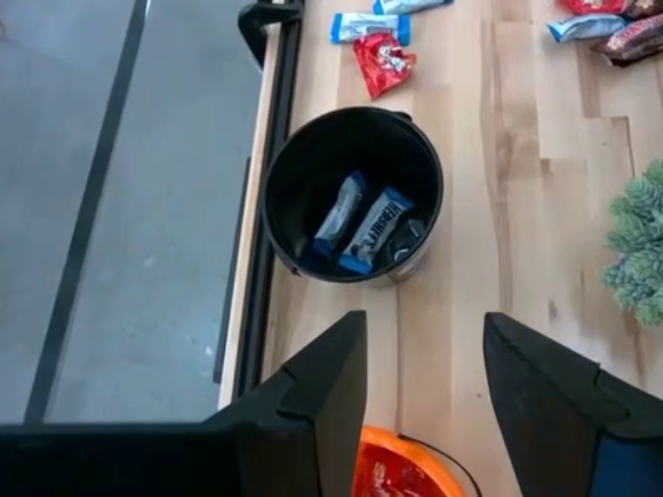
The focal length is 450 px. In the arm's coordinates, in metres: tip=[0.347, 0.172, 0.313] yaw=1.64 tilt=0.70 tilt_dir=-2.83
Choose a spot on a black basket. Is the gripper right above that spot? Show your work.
Black basket: at (351, 193)
Going straight down, the gripper lands at: (472, 384)
Gap right in the image ≈ -0.105 m
Gap up in the image ≈ 0.182 m
Image right, in the arm's axes = (cos(yaw), sin(yaw)) = (cos(1.64), sin(1.64)) = (-0.069, 0.998)
Image up, in the arm's axes = (-sin(yaw), cos(yaw)) = (-0.998, -0.069)
Move = gap right · image right + gap up · image up = -0.105 · (-0.069, 0.998) + 0.182 · (-0.998, -0.069) = (-0.174, -0.117) m
New position = tip + move = (0.347, 0.172) + (-0.174, -0.117) = (0.173, 0.055) m
Length of the move = √((-0.174)² + (-0.117)²) = 0.210 m
Lined up (within 0.02 m)? 0.210 ≥ 0.02, so no
